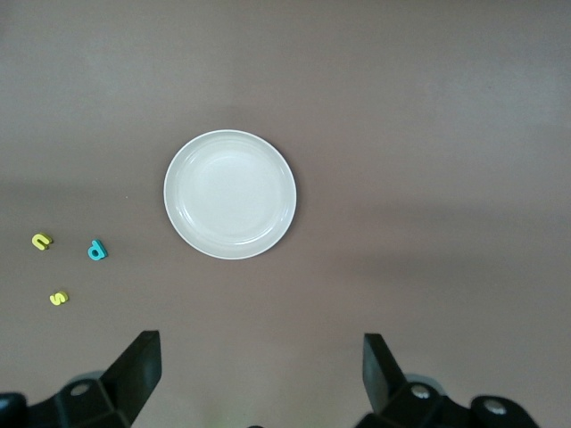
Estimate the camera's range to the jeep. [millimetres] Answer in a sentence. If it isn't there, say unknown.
unknown

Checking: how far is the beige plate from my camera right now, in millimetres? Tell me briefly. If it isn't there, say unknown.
Depth: 540 millimeters.

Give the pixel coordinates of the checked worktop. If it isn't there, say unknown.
unknown

